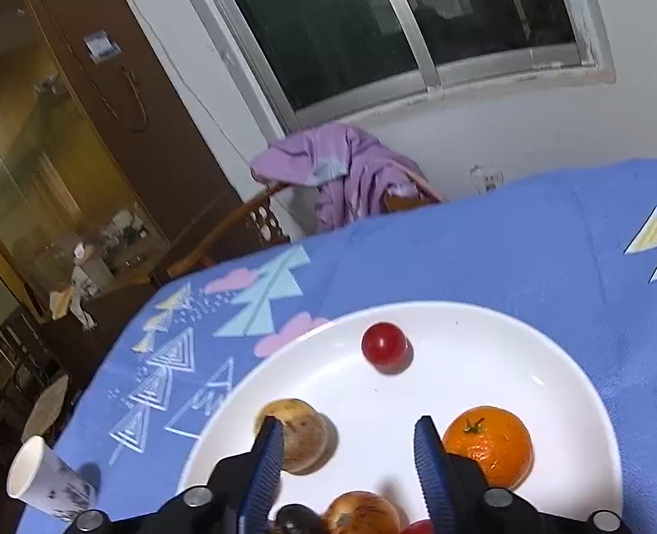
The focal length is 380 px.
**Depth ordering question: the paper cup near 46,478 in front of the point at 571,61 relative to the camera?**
Yes

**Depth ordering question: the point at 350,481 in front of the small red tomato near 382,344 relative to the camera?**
Yes

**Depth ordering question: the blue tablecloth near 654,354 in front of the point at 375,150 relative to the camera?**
Yes

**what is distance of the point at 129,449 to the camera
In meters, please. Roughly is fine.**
Roughly 0.32 m

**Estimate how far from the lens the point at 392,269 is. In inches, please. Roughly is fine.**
Roughly 14 in

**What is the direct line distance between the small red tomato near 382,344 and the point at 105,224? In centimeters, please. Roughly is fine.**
Roughly 167 cm

